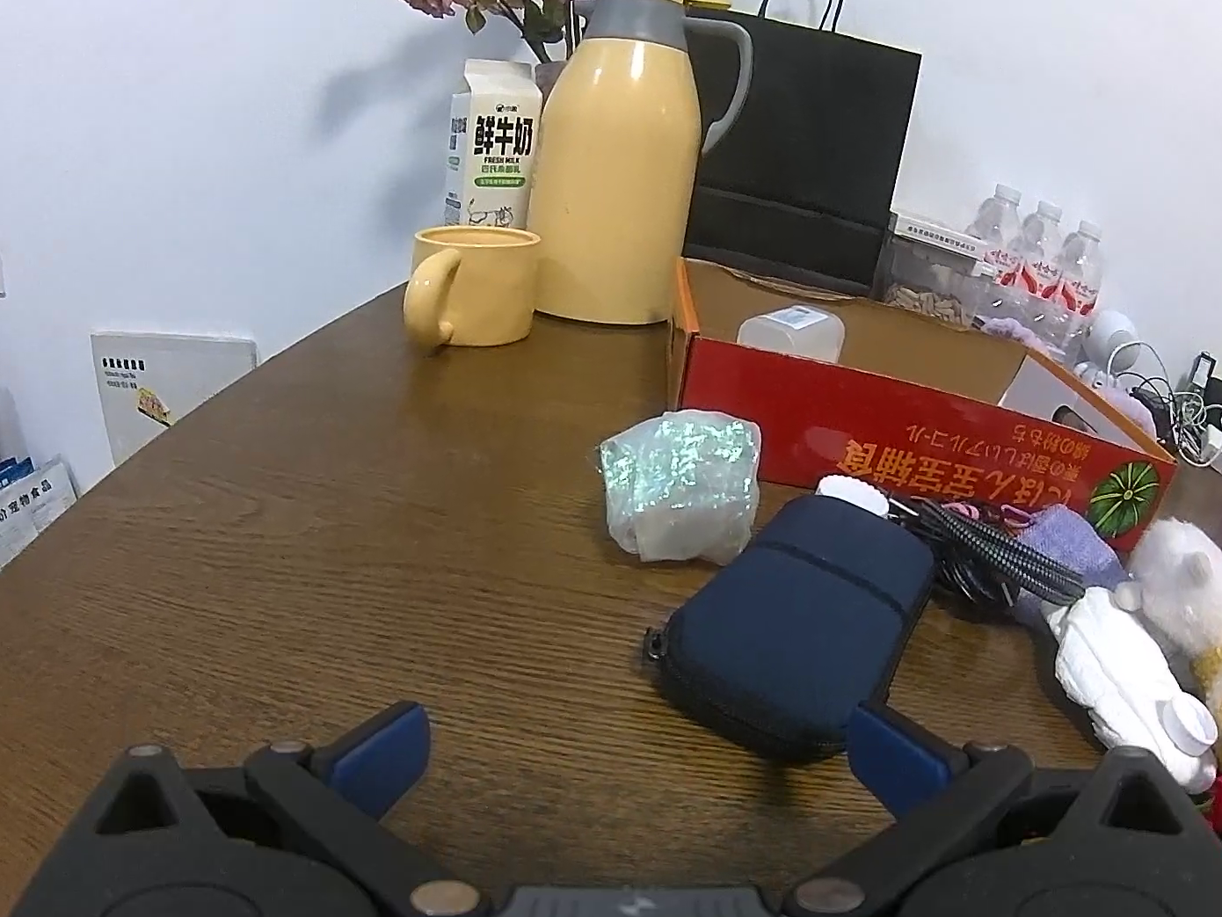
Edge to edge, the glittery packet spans 6 cm.
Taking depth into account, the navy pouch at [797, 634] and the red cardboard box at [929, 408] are 17 cm apart.
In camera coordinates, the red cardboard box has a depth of 31 cm.
